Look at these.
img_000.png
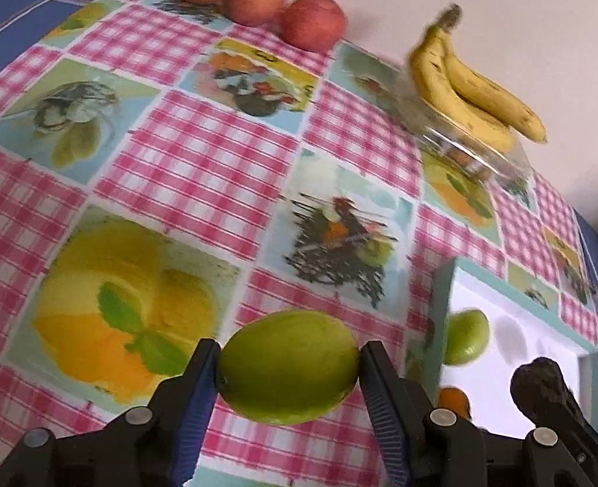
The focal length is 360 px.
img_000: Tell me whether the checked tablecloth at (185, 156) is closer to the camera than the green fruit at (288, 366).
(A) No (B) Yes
(A)
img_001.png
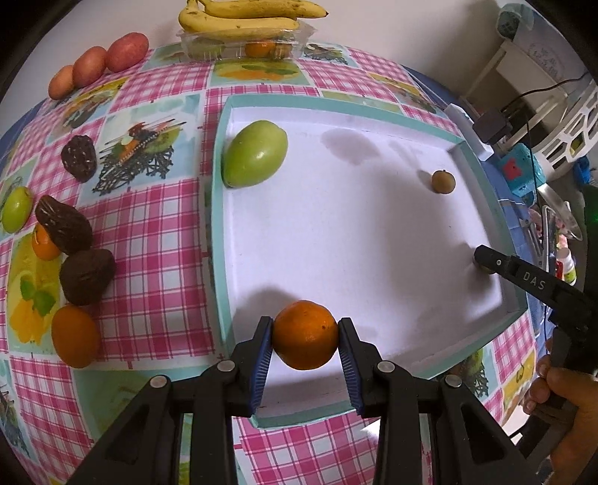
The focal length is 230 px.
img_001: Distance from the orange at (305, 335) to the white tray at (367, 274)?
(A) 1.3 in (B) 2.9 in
(B)
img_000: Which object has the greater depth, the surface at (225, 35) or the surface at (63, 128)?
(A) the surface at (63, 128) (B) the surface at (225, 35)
(B)
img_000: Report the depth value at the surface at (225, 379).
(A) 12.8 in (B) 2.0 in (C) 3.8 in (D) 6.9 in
(C)
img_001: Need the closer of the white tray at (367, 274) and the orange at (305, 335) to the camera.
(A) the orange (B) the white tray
(A)
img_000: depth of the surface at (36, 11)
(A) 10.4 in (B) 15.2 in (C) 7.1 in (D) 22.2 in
(A)
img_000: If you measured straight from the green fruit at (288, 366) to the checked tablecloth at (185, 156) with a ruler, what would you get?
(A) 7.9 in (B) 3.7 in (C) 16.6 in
(A)
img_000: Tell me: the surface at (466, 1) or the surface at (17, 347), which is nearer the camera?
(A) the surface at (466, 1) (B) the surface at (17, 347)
(B)
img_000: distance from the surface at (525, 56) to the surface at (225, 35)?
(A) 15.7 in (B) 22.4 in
(A)
